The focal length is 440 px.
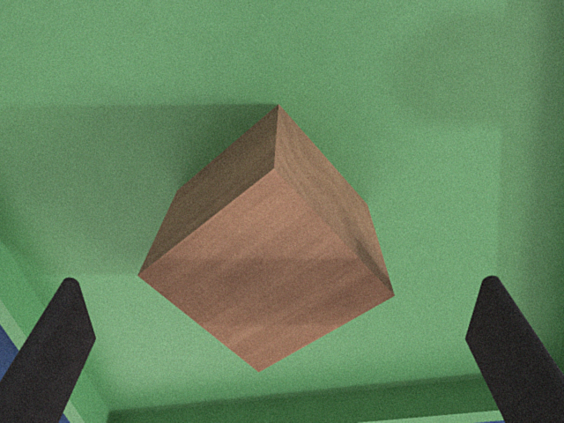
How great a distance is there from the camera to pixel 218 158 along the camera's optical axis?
14.6cm

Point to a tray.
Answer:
[381,92]

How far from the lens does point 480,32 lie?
0.128 metres

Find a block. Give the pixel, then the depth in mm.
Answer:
[269, 246], 109 mm

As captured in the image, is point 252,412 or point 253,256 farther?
point 252,412

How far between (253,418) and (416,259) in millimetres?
107

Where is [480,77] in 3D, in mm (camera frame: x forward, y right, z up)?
(135, 59, 40)

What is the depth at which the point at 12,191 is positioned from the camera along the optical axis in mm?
157

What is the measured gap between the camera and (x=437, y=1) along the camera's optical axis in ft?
0.408

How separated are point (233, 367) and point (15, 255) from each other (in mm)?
104

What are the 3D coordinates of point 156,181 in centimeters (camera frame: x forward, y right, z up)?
(15.4, -4.4, 1.1)

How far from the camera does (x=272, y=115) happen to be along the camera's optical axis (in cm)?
13.5

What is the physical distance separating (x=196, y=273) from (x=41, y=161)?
0.079 meters

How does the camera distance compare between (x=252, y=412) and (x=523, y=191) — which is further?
(x=252, y=412)

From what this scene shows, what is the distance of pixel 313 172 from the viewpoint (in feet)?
0.407

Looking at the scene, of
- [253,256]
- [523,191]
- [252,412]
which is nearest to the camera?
[253,256]

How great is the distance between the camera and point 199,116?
0.465 ft

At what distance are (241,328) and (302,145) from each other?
0.055 metres

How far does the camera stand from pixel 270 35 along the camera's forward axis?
0.424ft
